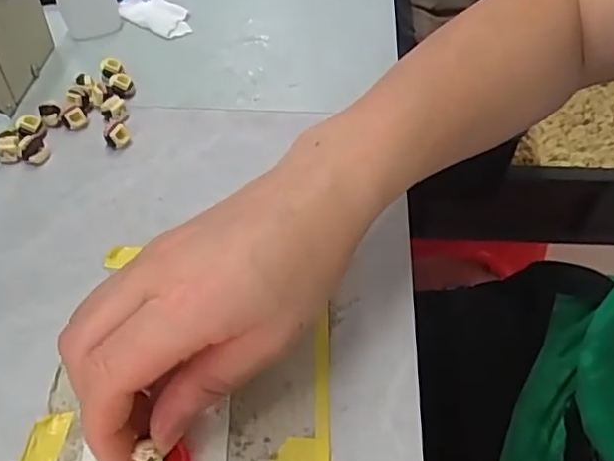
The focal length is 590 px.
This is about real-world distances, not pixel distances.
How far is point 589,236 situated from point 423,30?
32.7 cm

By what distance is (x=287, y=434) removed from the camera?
0.25 metres

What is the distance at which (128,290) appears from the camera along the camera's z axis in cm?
21.9

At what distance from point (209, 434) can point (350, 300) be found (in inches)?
3.73

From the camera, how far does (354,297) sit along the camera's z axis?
0.30 meters

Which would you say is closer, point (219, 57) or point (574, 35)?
point (574, 35)

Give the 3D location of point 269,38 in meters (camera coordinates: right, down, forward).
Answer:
(-0.031, -0.156, 0.473)

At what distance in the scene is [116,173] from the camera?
0.36 meters

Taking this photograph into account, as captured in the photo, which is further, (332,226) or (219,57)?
(219,57)

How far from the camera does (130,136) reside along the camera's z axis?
38.1cm

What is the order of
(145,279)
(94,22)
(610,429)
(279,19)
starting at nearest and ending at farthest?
(145,279)
(610,429)
(94,22)
(279,19)

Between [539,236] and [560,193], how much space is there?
0.273 ft

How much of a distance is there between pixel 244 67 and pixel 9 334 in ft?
0.84

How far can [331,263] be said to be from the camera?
244 mm

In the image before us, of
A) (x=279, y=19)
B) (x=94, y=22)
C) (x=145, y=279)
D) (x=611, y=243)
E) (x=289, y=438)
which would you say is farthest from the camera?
(x=611, y=243)

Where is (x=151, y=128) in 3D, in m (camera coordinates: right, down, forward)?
(-0.106, -0.069, 0.393)

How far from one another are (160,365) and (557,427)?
260 mm

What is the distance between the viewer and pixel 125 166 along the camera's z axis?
36.7cm

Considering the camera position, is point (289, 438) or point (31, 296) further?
point (31, 296)

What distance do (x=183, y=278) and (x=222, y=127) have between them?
0.20 meters

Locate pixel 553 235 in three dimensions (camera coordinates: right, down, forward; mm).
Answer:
(298, 6, 717)

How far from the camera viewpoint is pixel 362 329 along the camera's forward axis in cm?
28.9

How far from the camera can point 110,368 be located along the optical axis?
0.20m
